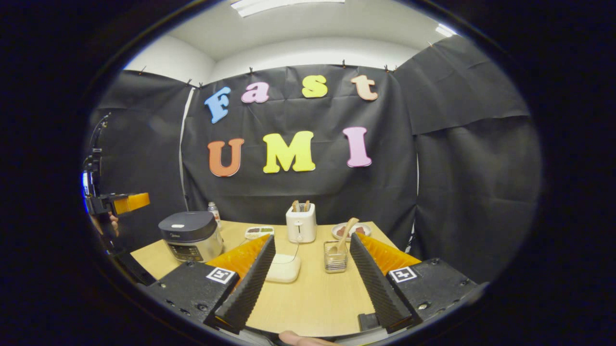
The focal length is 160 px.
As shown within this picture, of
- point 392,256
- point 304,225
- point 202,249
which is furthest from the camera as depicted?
point 304,225

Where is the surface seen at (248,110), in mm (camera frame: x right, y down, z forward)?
(-474, -579, 1025)

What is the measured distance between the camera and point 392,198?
0.95 meters

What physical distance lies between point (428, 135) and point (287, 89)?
1137 millimetres

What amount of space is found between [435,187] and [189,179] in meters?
1.79

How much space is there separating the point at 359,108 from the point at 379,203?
2.661 ft

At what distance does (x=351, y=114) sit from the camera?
3.370ft

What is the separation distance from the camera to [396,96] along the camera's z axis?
0.98 metres

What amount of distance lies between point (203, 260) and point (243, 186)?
26.43 inches

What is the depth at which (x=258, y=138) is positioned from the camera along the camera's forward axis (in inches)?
40.53

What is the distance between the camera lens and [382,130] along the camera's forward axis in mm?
988

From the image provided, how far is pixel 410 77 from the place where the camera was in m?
0.81

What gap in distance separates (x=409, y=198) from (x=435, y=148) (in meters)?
0.45

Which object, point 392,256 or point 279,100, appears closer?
point 392,256

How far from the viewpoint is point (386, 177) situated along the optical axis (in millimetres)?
968

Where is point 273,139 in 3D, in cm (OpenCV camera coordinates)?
(-25.4, -30.0, 104.8)

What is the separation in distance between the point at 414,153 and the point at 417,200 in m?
0.40

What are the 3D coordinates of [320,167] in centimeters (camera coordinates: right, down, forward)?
(7.6, -6.2, 101.8)

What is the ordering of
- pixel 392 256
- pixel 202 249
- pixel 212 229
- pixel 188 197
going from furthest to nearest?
pixel 188 197 → pixel 212 229 → pixel 202 249 → pixel 392 256

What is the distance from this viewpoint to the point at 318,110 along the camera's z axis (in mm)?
1057

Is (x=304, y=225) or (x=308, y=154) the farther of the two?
(x=308, y=154)

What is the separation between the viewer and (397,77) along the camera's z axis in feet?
3.17

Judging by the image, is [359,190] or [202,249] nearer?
[202,249]
